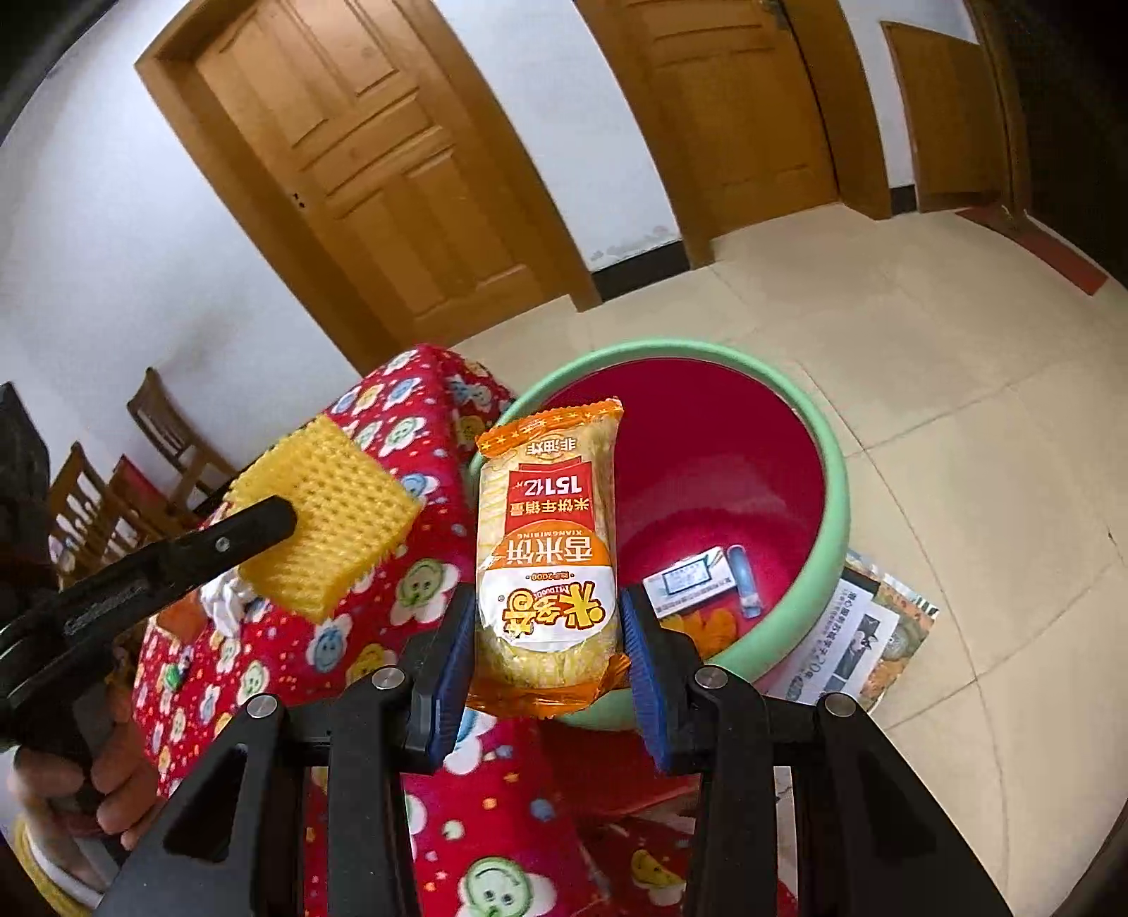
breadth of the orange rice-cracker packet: 37mm
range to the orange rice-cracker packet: 101mm
